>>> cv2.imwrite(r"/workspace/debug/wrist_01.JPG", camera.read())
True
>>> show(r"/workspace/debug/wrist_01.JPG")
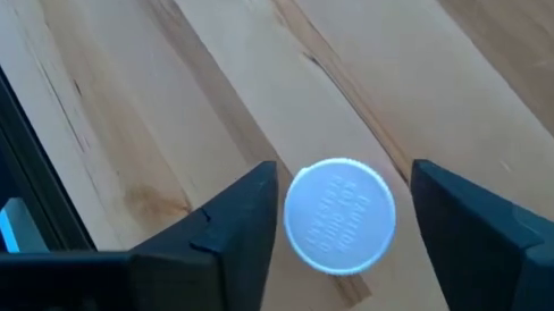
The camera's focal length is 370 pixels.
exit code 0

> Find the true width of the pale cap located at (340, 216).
~1.0 inches
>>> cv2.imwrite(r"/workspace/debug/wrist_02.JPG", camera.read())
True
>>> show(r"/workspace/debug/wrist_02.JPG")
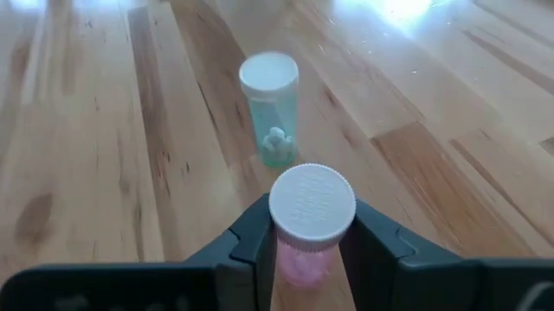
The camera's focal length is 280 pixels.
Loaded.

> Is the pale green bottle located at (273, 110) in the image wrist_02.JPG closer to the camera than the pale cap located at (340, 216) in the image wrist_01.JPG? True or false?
False
